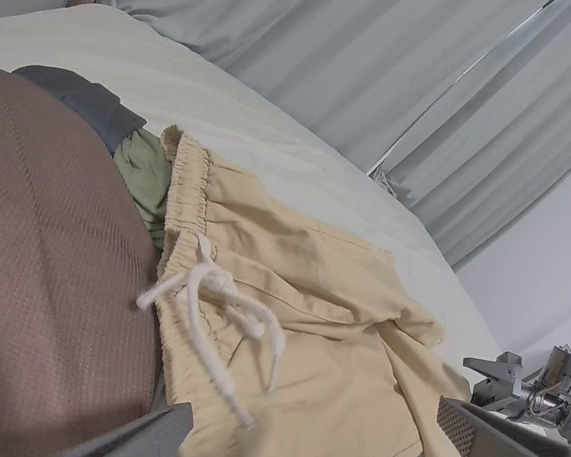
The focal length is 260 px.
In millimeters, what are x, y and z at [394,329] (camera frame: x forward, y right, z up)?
(292, 135, -123)

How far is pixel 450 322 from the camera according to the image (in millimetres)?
542

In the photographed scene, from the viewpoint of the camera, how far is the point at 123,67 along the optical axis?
0.407 metres

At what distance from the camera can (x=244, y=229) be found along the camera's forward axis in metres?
0.201

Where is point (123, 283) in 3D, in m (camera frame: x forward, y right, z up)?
(0.135, -0.093, -0.028)

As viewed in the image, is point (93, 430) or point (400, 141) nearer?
point (93, 430)

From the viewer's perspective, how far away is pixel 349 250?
440mm

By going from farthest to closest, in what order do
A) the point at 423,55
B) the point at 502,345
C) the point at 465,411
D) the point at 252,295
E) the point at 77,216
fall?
1. the point at 502,345
2. the point at 423,55
3. the point at 252,295
4. the point at 77,216
5. the point at 465,411

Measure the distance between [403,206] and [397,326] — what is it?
1.367m

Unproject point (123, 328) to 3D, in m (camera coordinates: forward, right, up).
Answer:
(0.119, -0.086, -0.049)

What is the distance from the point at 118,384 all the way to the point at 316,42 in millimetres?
1212

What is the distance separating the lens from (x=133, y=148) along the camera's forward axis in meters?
0.208

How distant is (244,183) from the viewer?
20.9 centimetres

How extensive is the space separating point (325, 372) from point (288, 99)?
3.751ft

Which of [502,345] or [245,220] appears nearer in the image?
[245,220]

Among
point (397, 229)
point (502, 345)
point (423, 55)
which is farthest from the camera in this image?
point (502, 345)

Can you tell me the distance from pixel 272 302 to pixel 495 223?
2212 millimetres

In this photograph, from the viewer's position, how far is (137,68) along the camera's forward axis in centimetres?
44.1

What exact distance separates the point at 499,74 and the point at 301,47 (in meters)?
1.020

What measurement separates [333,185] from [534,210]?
2.080 m

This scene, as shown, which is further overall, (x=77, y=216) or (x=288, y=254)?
(x=288, y=254)

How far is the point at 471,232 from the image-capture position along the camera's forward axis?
171.9 centimetres

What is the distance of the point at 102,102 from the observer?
0.688 feet
